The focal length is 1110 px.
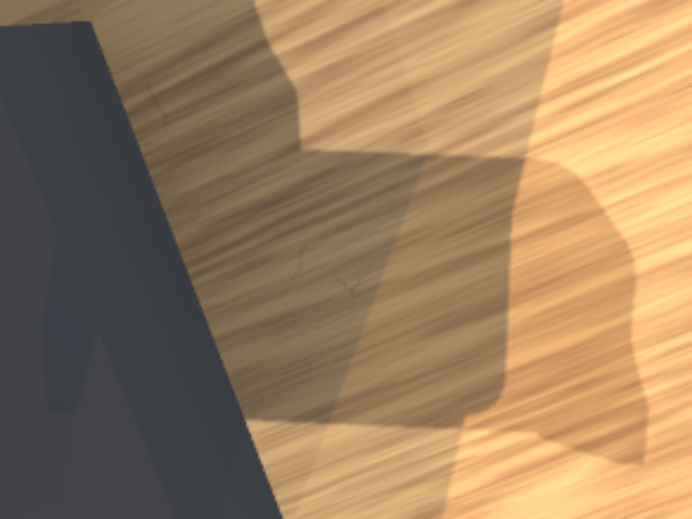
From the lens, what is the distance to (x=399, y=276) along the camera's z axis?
19.3 cm

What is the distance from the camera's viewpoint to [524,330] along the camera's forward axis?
0.631 ft

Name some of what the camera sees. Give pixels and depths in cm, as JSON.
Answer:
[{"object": "block", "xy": [10, 363], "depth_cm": 15.5}]

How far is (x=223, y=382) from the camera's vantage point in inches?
7.74

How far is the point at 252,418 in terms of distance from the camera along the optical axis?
20.2 centimetres

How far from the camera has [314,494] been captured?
204 millimetres

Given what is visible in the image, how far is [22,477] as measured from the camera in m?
0.159

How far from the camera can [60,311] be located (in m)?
0.152
